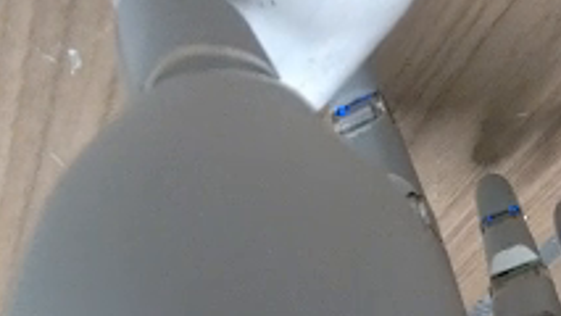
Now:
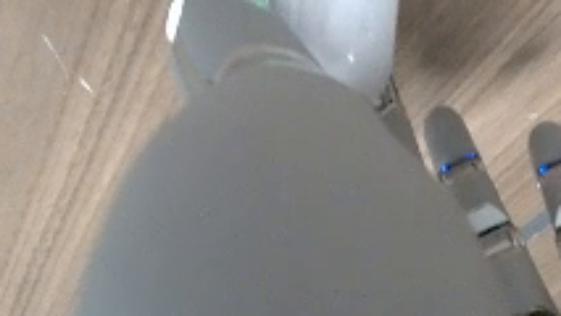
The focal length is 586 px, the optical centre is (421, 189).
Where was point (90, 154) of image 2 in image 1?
out of view
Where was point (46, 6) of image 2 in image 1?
out of view
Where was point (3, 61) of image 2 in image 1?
out of view
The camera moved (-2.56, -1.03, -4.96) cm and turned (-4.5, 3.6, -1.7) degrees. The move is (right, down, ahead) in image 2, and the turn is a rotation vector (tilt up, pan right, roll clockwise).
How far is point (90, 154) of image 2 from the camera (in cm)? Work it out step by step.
In image 1: out of view, so can't triangulate
Depth by eye ≈ 21.4 cm
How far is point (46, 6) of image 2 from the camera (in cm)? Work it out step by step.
In image 1: out of view, so can't triangulate
Depth by eye ≈ 16.5 cm
